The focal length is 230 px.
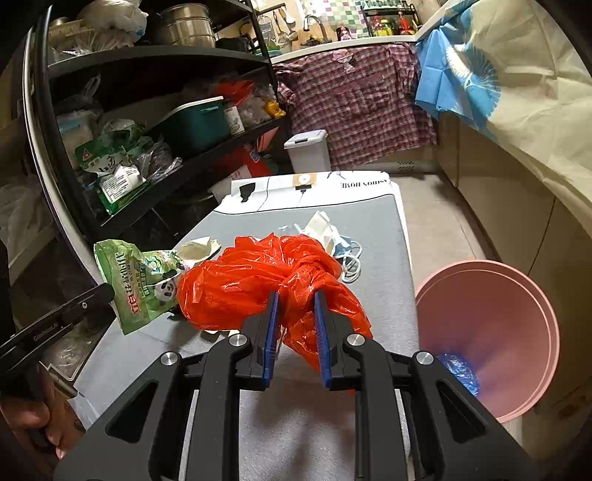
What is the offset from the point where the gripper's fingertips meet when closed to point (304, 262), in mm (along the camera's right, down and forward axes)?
(4, -25, 2)

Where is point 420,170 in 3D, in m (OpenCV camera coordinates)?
(0.751, -0.436, 1.173)

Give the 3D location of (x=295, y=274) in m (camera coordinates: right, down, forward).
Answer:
(0.000, 0.017, 0.124)

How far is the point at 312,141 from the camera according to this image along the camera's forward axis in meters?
0.993

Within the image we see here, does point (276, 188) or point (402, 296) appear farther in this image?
point (276, 188)

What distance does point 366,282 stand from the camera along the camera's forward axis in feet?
0.865

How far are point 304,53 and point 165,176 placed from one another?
1.018 m

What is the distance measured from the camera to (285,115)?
1.148 metres

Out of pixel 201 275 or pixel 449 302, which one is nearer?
pixel 201 275

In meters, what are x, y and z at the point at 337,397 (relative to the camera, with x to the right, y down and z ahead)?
(0.037, 0.137, 0.165)

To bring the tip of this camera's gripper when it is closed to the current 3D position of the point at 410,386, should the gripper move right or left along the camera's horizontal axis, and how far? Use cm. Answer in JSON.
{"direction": "right", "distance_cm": 4.0}

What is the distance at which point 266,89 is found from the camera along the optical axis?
1.047m

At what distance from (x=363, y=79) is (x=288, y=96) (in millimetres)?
413

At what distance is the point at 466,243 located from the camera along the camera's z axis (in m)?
0.666

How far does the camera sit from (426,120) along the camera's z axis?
35.69 inches

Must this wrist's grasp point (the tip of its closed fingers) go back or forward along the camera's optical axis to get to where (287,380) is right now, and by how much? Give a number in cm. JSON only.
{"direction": "forward", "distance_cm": 6.2}

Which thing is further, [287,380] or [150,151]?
[150,151]

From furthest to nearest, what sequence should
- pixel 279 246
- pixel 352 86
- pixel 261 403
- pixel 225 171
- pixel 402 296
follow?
1. pixel 352 86
2. pixel 225 171
3. pixel 402 296
4. pixel 261 403
5. pixel 279 246

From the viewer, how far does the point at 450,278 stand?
0.290 metres

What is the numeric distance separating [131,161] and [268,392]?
57.3 centimetres

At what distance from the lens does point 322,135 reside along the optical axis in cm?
103.9

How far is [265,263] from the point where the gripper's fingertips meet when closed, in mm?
31

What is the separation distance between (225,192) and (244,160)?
9.69 inches

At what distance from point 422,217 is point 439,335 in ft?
2.132

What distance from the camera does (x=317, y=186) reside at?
52.3 centimetres

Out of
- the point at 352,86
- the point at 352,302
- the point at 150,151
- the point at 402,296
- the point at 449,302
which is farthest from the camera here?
the point at 352,86

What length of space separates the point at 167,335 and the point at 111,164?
0.417 meters
